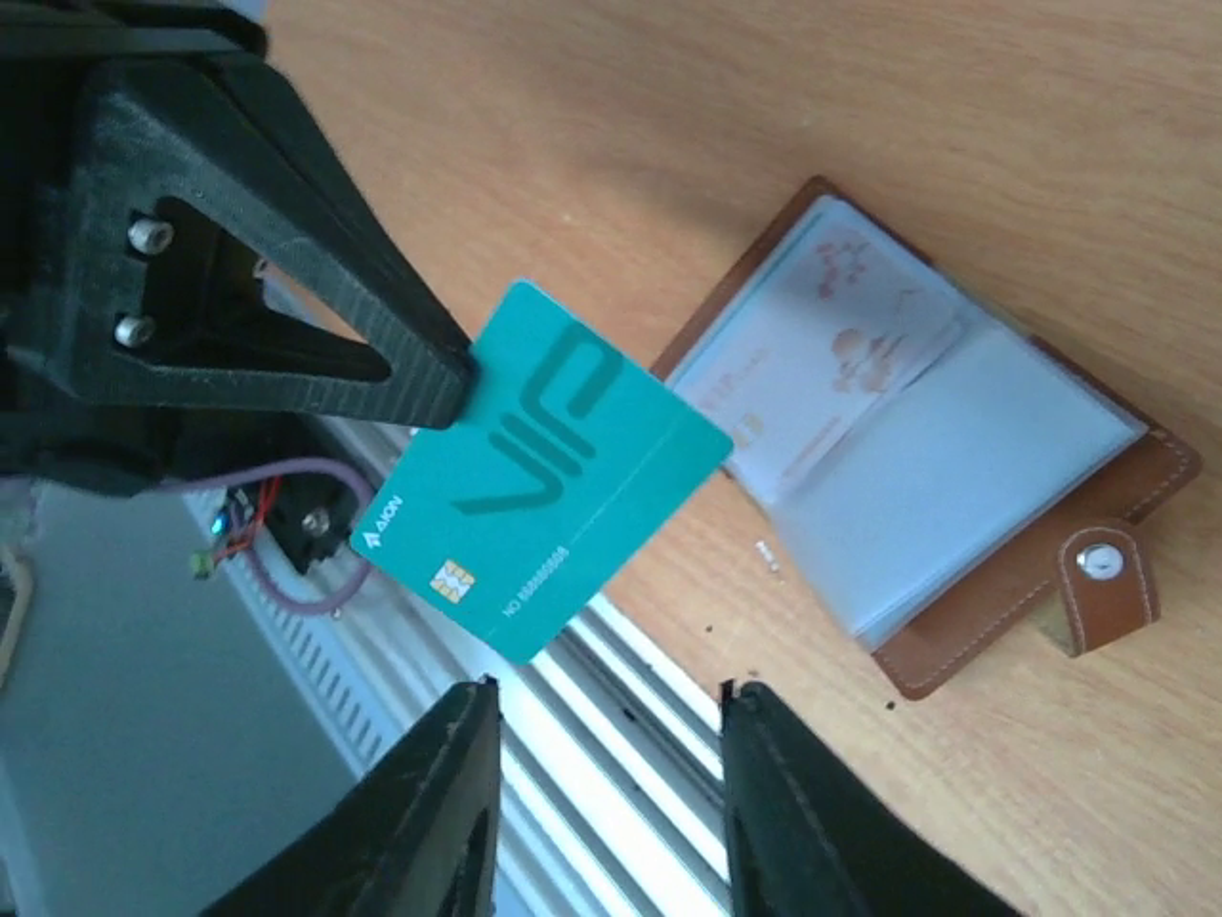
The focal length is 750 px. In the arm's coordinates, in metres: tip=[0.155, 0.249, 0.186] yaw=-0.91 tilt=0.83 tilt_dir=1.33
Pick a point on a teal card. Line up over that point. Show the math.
Teal card: pixel (510, 511)
Spot straight below the gripper: (910, 640)
Gap right in the picture ≈ -0.053 m
Gap up in the picture ≈ 0.033 m
Picture right, in the arm's axes = (cos(yaw), sin(yaw)) = (cos(-0.91), sin(-0.91)) = (0.614, -0.790)
Picture up, in the arm's axes = (-sin(yaw), cos(yaw)) = (0.790, 0.614)
Move = gap right × picture right + gap up × picture up = -0.053 × (0.614, -0.790) + 0.033 × (0.790, 0.614) = (-0.006, 0.062) m
New position = tip + move = (0.155, 0.249) + (-0.006, 0.062) = (0.149, 0.311) m
Length of the move = √((-0.006)² + 0.062²) = 0.062 m
Lined up before moving (within 0.02 m)? 0.062 ≥ 0.02, so no
